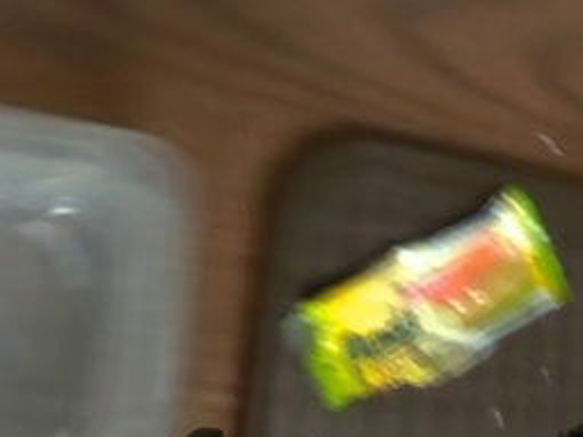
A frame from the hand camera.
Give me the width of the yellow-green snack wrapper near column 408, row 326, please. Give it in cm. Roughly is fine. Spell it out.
seven centimetres

